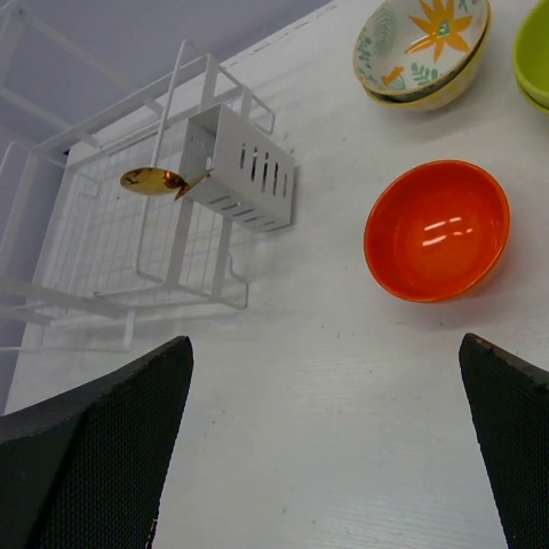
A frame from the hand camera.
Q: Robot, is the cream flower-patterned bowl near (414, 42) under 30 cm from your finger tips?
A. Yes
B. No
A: B
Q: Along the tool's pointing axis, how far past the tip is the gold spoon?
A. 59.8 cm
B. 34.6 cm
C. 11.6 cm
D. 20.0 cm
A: D
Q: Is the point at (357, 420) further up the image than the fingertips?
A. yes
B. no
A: B
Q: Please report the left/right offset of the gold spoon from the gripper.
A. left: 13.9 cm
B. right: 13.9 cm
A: A
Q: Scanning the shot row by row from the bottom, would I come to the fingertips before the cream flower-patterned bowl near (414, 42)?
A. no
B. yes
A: B
